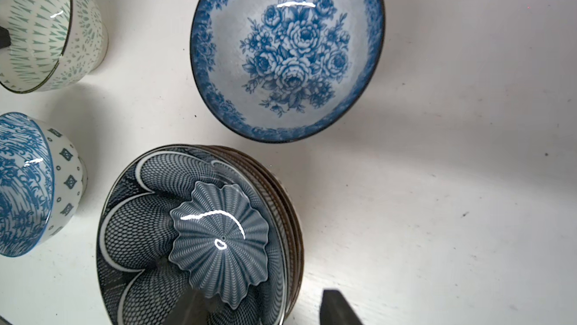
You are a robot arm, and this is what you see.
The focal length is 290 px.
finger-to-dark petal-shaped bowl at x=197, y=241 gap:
10.2cm.
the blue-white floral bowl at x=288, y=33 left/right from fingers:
2.2cm to the right.
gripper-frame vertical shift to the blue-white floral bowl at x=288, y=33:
5.7cm up.
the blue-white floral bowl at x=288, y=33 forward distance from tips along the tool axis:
15.9cm.
